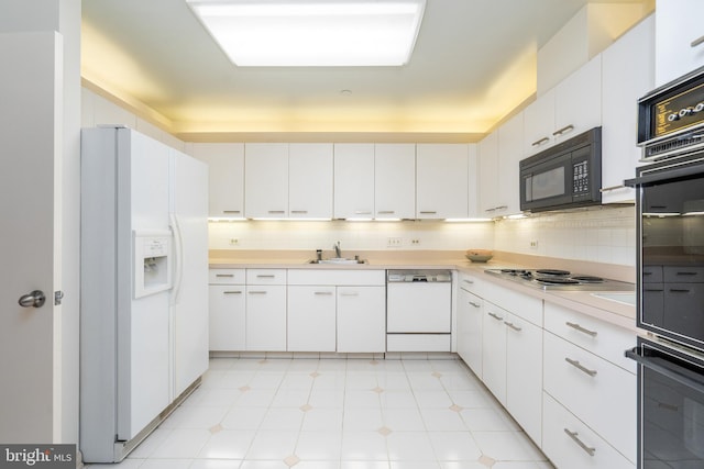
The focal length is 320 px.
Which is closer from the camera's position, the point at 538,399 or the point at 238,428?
the point at 538,399

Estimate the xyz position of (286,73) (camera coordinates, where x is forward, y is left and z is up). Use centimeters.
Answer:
(258, 53, 130)

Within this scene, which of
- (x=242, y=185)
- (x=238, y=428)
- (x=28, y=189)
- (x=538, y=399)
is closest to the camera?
(x=28, y=189)

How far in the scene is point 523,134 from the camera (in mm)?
2387

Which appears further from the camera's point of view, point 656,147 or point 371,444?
point 371,444

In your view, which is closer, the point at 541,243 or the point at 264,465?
the point at 264,465

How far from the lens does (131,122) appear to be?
2605mm

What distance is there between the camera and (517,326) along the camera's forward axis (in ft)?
6.31

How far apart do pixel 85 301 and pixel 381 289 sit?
2.22 m

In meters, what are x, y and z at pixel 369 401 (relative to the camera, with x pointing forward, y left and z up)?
(2.36, -0.13, -1.23)

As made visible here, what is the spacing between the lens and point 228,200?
11.1 ft

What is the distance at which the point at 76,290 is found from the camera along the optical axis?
167 cm

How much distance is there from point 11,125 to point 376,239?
9.65 feet

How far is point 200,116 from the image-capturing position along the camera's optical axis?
3.52m

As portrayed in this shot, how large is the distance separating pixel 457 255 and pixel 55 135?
3.43m

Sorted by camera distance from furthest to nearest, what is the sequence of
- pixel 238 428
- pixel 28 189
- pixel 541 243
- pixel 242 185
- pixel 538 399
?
1. pixel 242 185
2. pixel 541 243
3. pixel 238 428
4. pixel 538 399
5. pixel 28 189

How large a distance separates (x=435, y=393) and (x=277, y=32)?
2.75 metres

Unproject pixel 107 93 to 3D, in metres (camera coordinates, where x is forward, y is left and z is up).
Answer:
(2.51, 1.92, 1.10)

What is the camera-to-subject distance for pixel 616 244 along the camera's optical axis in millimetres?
1930

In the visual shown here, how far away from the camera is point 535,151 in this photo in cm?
223

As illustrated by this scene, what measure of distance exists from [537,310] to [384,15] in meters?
1.83

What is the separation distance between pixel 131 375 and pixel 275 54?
2.15 meters

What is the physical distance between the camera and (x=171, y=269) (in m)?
2.05
